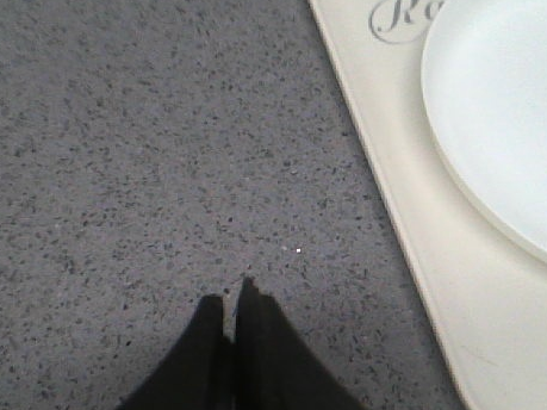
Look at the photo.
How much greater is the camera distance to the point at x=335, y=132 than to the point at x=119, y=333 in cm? 4.9 cm.
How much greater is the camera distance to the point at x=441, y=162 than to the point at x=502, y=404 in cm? 4.7 cm.
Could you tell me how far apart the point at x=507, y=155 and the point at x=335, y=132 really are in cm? 7.6 cm.
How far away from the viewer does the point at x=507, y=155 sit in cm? 26.8 cm.
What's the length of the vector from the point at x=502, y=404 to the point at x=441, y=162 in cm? 10.3 cm.
